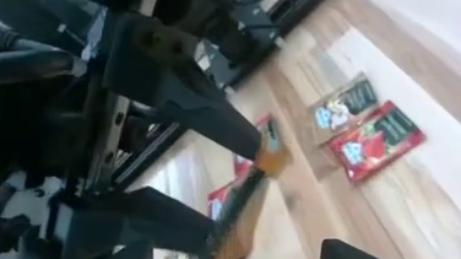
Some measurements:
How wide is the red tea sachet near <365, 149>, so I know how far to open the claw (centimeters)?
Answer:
7.3 centimeters
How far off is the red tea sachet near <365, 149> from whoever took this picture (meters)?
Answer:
0.390 meters
